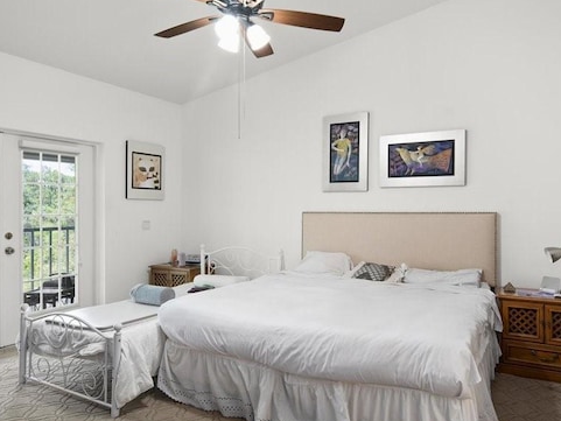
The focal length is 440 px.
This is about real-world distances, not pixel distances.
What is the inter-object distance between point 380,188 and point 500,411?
2498 millimetres

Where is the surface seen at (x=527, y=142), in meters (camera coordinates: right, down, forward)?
(2.30, -0.63, 3.95)

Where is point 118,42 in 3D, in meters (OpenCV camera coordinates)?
(-1.55, -1.61, 4.40)

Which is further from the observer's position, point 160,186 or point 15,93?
point 160,186

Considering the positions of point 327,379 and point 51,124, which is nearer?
point 327,379

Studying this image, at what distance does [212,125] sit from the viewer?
19.5 feet

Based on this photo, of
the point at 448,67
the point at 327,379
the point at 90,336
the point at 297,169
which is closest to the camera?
the point at 327,379

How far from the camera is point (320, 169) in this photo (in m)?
5.08

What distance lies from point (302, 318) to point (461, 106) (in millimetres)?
2890

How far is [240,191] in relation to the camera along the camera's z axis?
5.67 metres

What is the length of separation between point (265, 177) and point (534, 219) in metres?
3.02

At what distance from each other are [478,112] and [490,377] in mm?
2473

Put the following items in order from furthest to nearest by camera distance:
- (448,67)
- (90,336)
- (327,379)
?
(448,67), (90,336), (327,379)

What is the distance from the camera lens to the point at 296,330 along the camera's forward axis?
2492 millimetres

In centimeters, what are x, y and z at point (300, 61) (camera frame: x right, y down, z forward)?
(25, -176, 527)

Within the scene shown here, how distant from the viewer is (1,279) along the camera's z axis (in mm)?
4416

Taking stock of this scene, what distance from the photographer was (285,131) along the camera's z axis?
5.35 metres

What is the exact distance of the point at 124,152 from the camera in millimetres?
5453

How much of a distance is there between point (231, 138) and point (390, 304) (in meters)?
3.51

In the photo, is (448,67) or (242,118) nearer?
(448,67)

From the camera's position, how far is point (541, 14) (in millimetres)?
3914

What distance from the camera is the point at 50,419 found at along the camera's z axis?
286 cm

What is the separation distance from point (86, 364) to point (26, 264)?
150 cm
